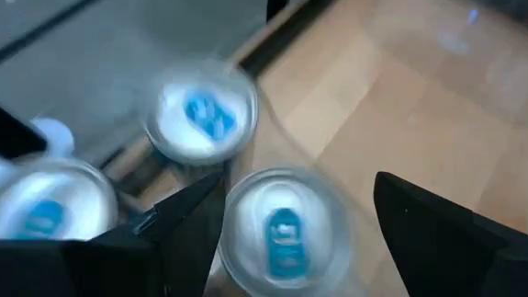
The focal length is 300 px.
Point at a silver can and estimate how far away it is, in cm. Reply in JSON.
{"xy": [200, 119], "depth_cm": 12.7}
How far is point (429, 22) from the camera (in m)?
0.360
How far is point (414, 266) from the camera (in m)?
0.079
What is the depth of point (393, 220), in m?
0.089
